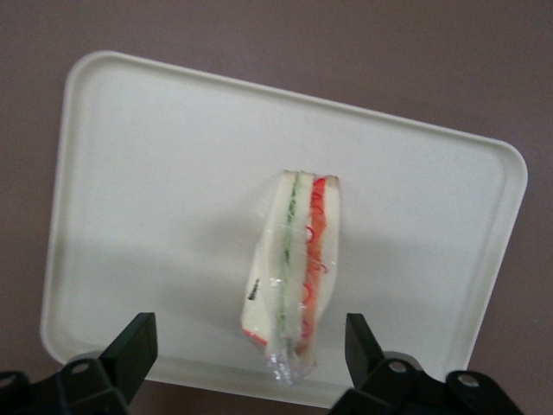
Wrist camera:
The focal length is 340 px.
Q1. Not the length, the width: how wide is the tray seen at 155,173?
A1. 10.7 in

Q2. From this photo, how wide is the sandwich seen at 298,259?
A2. 2.4 in

Q3. Depth of the sandwich seen at 298,259 from the viewer?
A3. 9.1 in

Q4. Bigger in real life: the tray seen at 155,173 or the sandwich seen at 298,259?
A4. the tray

